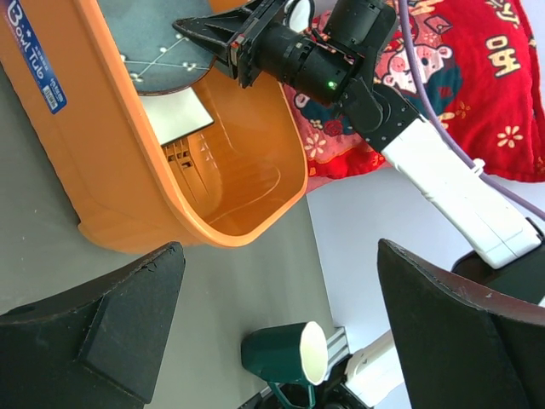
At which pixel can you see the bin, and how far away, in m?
[128,170], 0.258 m

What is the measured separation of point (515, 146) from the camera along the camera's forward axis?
2.032ft

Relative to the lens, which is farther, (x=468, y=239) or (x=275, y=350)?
(x=275, y=350)

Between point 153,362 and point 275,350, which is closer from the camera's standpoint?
point 153,362

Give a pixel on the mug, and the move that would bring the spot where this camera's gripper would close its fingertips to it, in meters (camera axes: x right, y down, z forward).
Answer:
(281, 351), offset (0.005, 0.183, 0.310)

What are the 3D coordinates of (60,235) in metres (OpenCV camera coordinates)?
(-0.212, 0.030, 0.323)

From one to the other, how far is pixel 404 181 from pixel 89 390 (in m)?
0.786

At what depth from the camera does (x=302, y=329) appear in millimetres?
462

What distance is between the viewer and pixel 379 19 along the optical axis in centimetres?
34.0

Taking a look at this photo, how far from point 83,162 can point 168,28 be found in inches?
7.85

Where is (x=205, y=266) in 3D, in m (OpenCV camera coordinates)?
(-0.104, 0.089, 0.487)

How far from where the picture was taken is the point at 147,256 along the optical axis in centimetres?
12.1

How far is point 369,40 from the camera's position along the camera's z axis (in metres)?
0.348

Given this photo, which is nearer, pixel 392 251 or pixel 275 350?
pixel 392 251

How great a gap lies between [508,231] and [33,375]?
0.398 m

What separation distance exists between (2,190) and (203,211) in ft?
0.758

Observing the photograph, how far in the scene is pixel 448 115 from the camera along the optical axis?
0.643 metres

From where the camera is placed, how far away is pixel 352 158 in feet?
2.171

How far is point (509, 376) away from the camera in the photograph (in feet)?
0.206
